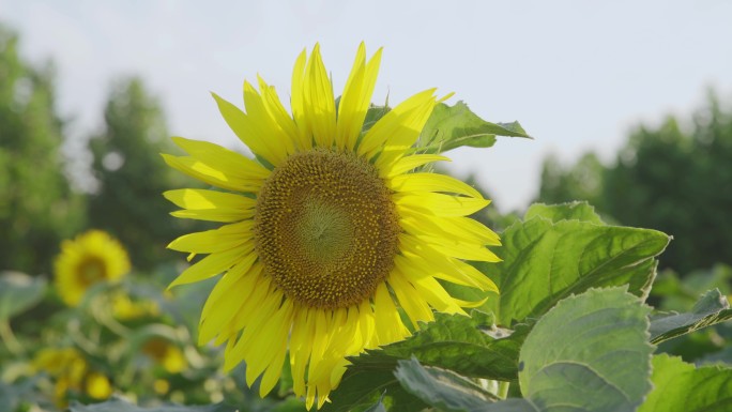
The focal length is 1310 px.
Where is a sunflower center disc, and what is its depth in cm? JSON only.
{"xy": [326, 228], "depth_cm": 93.8}
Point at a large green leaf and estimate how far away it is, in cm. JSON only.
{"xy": [567, 261], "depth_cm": 85.9}
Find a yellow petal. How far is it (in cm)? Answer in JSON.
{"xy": [356, 97], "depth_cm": 88.9}
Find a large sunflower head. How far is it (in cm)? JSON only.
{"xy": [324, 227], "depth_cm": 93.6}
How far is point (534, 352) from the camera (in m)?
0.712
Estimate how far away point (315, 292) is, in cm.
91.9
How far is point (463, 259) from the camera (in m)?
0.879
